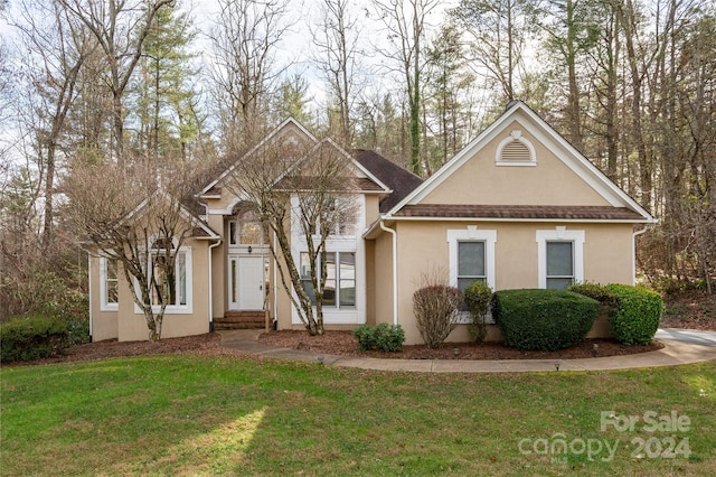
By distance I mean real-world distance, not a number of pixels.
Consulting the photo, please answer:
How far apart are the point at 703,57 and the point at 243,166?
59.7 feet

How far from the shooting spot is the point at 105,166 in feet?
39.6

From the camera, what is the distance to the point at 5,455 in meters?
5.46

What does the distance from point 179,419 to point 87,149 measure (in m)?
16.3

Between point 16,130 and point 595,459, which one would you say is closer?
point 595,459

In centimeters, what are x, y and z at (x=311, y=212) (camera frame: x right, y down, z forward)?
(-128, -72, 1204)

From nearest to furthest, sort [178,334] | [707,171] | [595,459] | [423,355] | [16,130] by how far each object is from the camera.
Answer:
[595,459] < [423,355] < [178,334] < [707,171] < [16,130]

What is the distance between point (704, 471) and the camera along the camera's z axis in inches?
183

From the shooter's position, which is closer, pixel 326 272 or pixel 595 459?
pixel 595 459

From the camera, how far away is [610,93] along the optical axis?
20.8 meters

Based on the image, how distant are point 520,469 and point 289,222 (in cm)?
1070

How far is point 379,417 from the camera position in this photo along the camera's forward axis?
623 cm

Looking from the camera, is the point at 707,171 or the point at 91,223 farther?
the point at 707,171

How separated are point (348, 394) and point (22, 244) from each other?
13.7 meters

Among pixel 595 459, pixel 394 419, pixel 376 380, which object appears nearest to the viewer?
pixel 595 459

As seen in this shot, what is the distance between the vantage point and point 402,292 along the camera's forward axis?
1091 centimetres

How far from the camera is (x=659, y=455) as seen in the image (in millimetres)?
5062

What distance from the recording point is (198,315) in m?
14.1

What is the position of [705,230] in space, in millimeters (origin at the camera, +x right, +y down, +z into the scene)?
(12503, -302, 15742)

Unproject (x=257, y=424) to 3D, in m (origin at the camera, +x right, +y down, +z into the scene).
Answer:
(-1.37, 2.54, 5.97)

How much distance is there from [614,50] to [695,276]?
37.0 ft

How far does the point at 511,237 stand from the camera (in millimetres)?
11188

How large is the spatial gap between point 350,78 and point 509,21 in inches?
364
